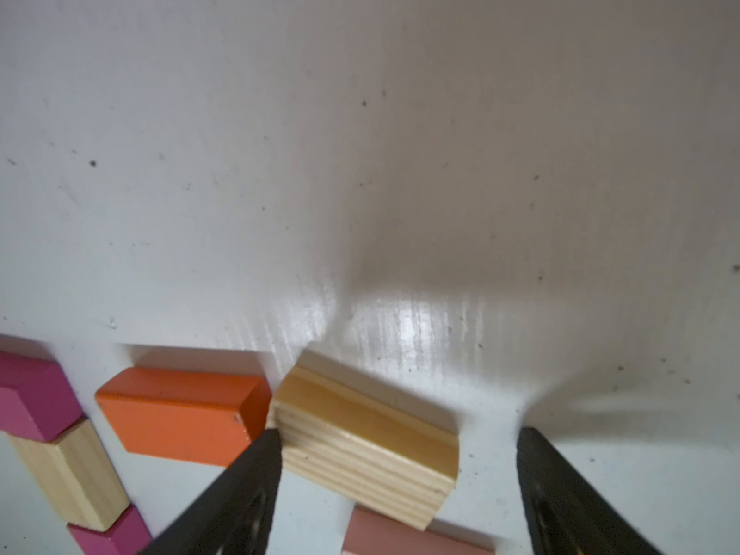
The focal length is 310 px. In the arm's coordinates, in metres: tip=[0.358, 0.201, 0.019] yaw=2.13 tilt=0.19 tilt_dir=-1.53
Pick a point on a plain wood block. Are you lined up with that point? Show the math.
Plain wood block: at (69, 465)
Spot straight below the gripper: (395, 450)
Error right in the image ≈ -0.148 m
Error up in the image ≈ -0.042 m
Image right, in the arm's axes = (cos(yaw), sin(yaw)) = (cos(2.13), sin(2.13)) = (-0.531, 0.848)
Image up, in the arm's axes = (-sin(yaw), cos(yaw)) = (-0.848, -0.531)
Move = error right × image right + error up × image up = -0.148 × (-0.531, 0.848) + (-0.042) × (-0.848, -0.531) = (0.114, -0.103) m
Goal = tip + move = (0.358, 0.201) + (0.114, -0.103) = (0.472, 0.098) m
Length of the move = √(0.114² + (-0.103)²) = 0.154 m
Lined up (within 0.02 m)? 0.154 ≥ 0.02, so no
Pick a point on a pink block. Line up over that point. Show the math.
Pink block: at (25, 407)
Spot straight below the gripper: (395, 450)
Error right in the image ≈ -0.148 m
Error up in the image ≈ -0.008 m, after correcting for the viewing angle (in raw pixels, the point is above the landing spot)
Image right, in the arm's axes = (cos(yaw), sin(yaw)) = (cos(2.13), sin(2.13)) = (-0.531, 0.848)
Image up, in the arm's axes = (-sin(yaw), cos(yaw)) = (-0.848, -0.531)
Move = error right × image right + error up × image up = -0.148 × (-0.531, 0.848) + (-0.008) × (-0.848, -0.531) = (0.085, -0.121) m
Goal = tip + move = (0.358, 0.201) + (0.085, -0.121) = (0.443, 0.080) m
Length of the move = √(0.085² + (-0.121)²) = 0.148 m
Lined up to begin with (within 0.02 m)? 0.148 ≥ 0.02, so no
